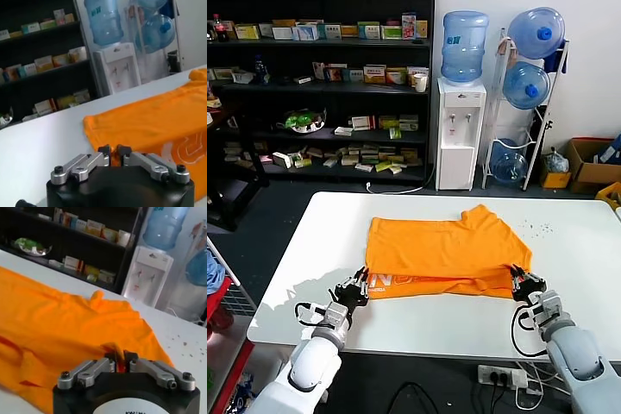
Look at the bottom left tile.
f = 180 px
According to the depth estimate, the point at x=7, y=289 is 17 inches from the camera.
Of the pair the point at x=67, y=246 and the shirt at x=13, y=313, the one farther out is the point at x=67, y=246.
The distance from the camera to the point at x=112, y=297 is 22 inches.
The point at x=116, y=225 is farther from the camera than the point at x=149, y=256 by 14 inches.
